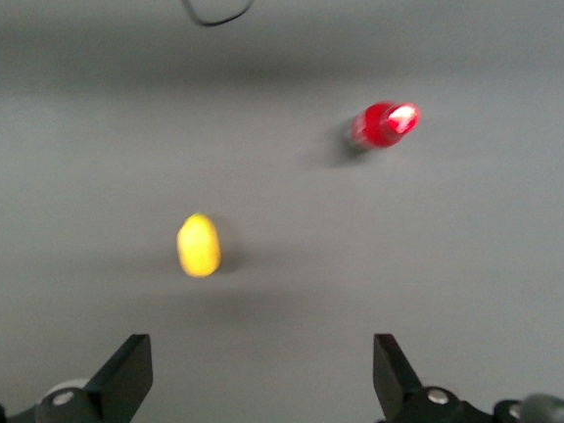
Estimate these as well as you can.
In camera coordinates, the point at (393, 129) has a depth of 14.8 inches.
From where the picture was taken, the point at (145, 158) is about 21.0 inches away.
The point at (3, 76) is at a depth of 20.4 inches.
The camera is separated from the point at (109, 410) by 4.2 inches.
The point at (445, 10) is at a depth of 20.0 inches.
